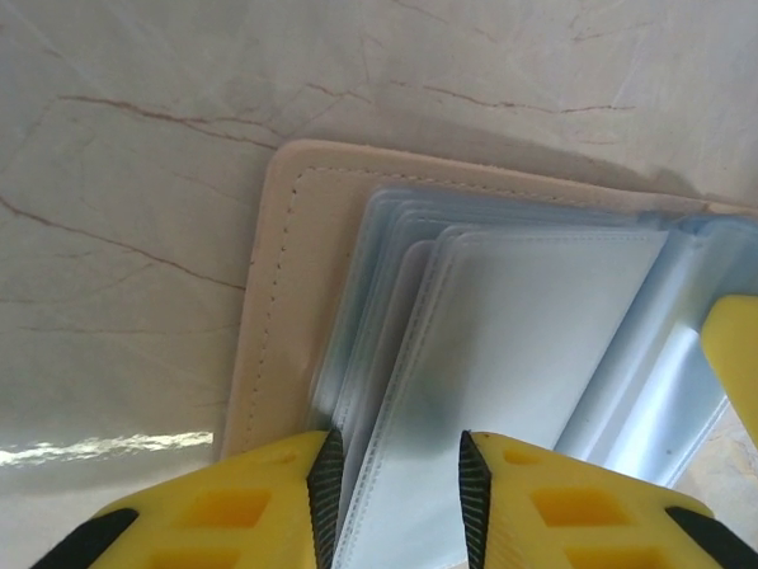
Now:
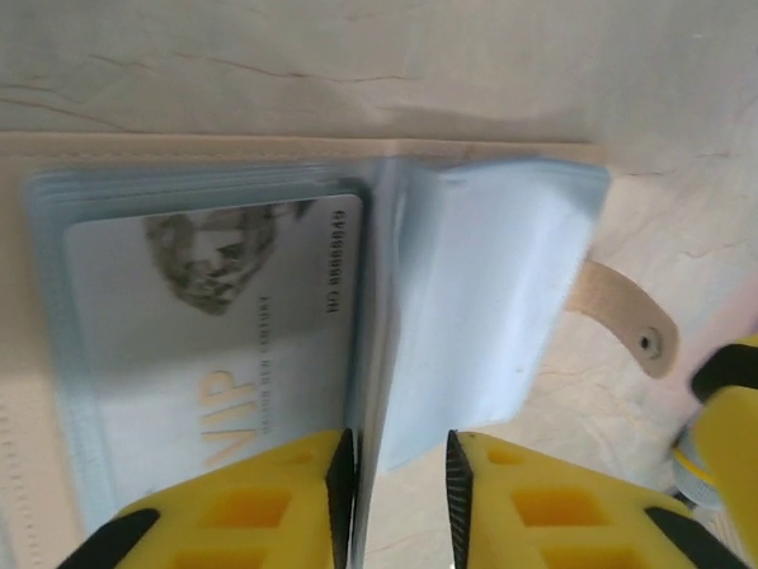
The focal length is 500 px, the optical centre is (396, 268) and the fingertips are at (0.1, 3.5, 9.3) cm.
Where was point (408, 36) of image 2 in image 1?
[632, 60]
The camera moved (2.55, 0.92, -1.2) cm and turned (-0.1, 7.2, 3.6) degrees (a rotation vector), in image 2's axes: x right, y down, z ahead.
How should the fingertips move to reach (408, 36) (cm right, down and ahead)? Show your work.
Same point in image 1: (632, 60)
Lens distortion: small
Corrected for the turn = (632, 60) rotated by (0.1, -7.2, -3.6) degrees = (547, 57)
Parallax in x = 547 - 408 = 139 px
Pixels from centre = 547 - 396 = 151 px
Depth = (focal length * move right - pixels from centre * move ahead) / parallax = (500 * 2.55 - 151 * (-1.2)) / 139 = (1275 - (-181.2)) / 139 = 1456.2 / 139 = 10.5 cm
Right of the camera = (x - centre x) * depth / focal length = (408 - 396) * 10.5 / 500 = 0.3 cm
Down from the camera = (y - centre y) * depth / focal length = (36 - 268) * 10.5 / 500 = -4.9 cm
From the fingertips = (right, down, depth) - fingertips = (0.3, -4.9, 10.5) - (0.1, 3.5, 9.3) = (0.2, -8.4, 1.2) cm
Between the fingers? no
